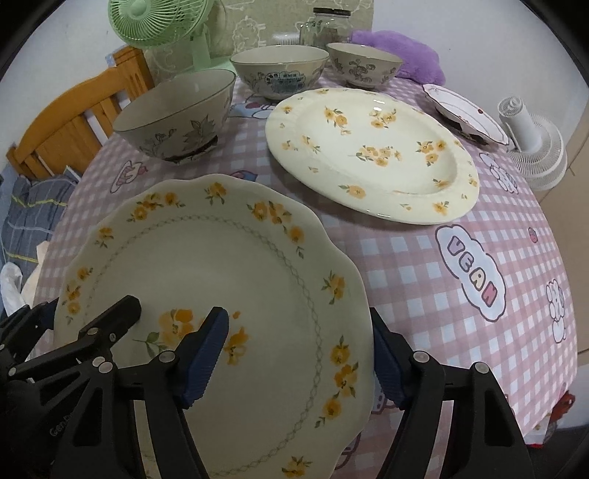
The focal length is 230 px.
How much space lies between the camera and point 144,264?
0.446ft

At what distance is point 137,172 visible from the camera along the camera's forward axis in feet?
0.660

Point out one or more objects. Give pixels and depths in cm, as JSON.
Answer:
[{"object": "labelled bowl", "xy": [279, 72], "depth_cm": 19.0}, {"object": "bench", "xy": [423, 265], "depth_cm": 14.7}, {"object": "scalloped plate", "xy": [228, 279], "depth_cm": 13.6}]

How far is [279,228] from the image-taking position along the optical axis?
0.130 metres

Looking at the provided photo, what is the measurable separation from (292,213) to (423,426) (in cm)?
11.6

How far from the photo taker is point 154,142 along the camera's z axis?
0.142 meters

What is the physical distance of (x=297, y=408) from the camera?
9.6 centimetres

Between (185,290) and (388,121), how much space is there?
10.43 inches

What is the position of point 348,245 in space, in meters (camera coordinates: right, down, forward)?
(0.039, -0.005, 0.155)

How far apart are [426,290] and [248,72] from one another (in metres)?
0.279

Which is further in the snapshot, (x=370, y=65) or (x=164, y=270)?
(x=370, y=65)

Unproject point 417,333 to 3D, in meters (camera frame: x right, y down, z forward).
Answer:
(0.082, 0.053, 0.126)

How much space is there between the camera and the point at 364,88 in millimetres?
287

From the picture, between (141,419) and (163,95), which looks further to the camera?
(163,95)

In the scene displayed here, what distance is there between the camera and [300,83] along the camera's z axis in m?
0.213

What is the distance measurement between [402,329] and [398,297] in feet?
0.072

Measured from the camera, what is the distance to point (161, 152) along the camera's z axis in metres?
0.158
